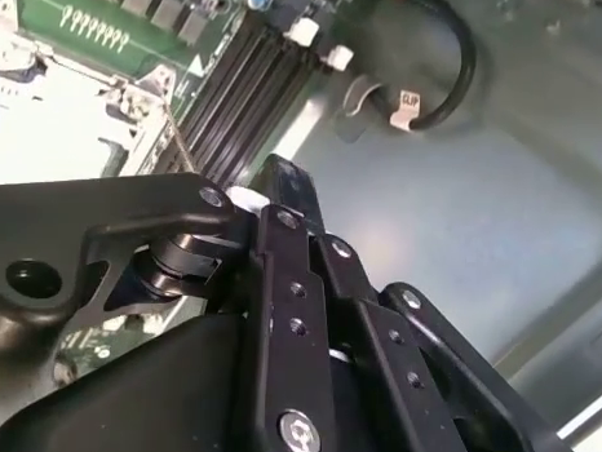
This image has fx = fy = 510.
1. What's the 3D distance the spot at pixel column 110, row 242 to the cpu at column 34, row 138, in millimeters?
98
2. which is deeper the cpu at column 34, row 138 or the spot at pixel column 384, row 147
spot at pixel column 384, row 147
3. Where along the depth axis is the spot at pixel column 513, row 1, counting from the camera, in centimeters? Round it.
16
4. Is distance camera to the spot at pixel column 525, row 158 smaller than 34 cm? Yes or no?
Yes
